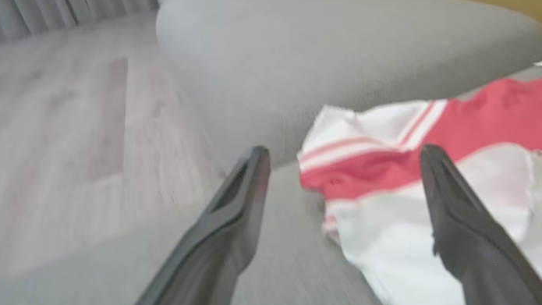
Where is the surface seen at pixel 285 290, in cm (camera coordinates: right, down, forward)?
(0.8, 6.9, 19.7)

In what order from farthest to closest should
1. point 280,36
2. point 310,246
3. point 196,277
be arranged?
point 280,36 > point 310,246 > point 196,277

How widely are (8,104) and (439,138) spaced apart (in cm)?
196.6

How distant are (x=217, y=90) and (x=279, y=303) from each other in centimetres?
47.7

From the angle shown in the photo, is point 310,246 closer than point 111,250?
Yes

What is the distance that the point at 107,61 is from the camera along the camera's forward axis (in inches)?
82.70

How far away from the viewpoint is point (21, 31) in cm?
314.1

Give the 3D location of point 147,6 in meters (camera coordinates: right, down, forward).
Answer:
(-1.004, -1.210, 3.281)

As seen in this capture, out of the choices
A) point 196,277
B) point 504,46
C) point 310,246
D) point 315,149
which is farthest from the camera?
point 504,46

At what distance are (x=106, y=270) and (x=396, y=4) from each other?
2.158ft

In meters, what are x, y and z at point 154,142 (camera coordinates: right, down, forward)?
(-0.337, -0.033, 1.209)

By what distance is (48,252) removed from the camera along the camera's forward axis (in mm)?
882

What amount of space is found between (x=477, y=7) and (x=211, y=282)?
28.97 inches

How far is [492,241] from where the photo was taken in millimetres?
69

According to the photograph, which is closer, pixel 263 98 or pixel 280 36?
pixel 263 98

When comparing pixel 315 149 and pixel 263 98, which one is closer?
pixel 315 149

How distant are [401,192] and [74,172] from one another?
1125mm

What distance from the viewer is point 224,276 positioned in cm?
7.7

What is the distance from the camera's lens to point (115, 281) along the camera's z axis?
24.4 centimetres

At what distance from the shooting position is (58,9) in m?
3.123

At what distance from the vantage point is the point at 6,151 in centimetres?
137.5

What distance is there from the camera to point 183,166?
3.467ft

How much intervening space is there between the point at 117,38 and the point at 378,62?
2366mm
